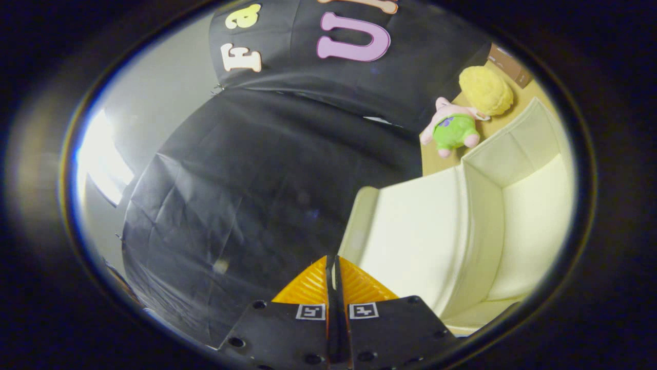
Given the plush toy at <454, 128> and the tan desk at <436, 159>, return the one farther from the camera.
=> the tan desk
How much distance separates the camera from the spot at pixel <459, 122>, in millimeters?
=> 310 millimeters
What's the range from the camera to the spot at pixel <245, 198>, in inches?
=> 25.4 inches
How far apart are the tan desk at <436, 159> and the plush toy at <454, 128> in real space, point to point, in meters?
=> 0.219 meters
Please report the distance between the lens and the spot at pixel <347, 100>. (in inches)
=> 31.2 inches
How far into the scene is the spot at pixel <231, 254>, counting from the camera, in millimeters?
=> 563 millimeters
